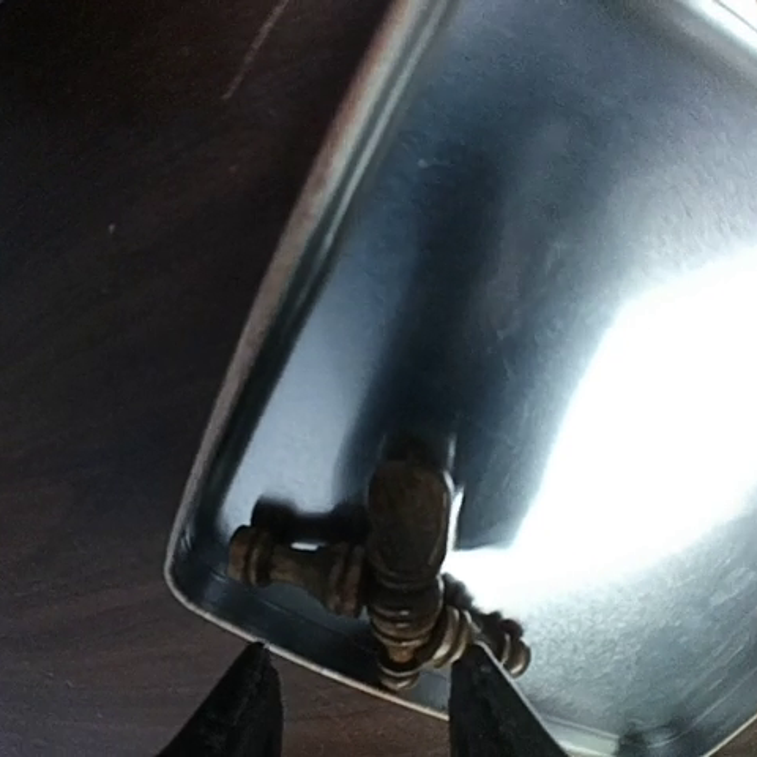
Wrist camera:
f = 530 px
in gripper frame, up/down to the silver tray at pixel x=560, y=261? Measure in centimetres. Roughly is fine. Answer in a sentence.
In the eye-in-hand camera, the up/down gap between the gripper's aim and the silver tray is 7 centimeters up.
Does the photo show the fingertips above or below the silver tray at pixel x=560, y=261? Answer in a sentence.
In the photo, the fingertips are below the silver tray at pixel x=560, y=261.
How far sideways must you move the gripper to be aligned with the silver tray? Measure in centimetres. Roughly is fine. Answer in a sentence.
The lateral offset of the silver tray from the gripper fingertips is 4 centimeters right.
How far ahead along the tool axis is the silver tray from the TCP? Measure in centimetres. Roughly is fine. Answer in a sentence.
In the gripper's forward direction, the gap from the tips to the silver tray measures 3 centimeters.
